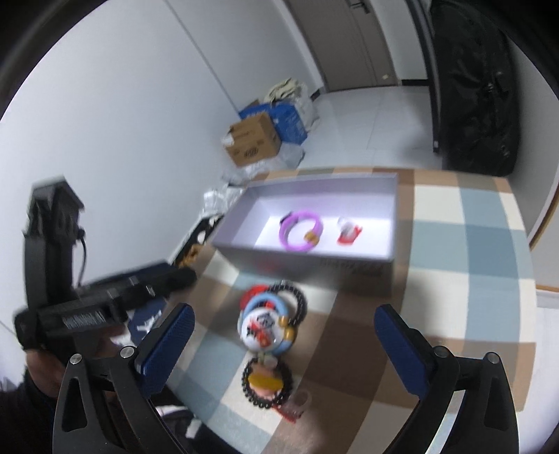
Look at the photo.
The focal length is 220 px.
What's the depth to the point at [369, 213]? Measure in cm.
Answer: about 22.9 cm
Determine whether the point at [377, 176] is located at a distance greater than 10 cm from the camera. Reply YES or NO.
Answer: YES
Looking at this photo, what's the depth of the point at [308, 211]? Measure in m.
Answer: about 0.267 m
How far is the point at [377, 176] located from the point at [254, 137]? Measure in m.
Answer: about 1.017 m
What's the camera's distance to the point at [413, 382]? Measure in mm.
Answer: about 57 mm
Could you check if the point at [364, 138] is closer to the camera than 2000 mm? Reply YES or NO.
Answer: YES
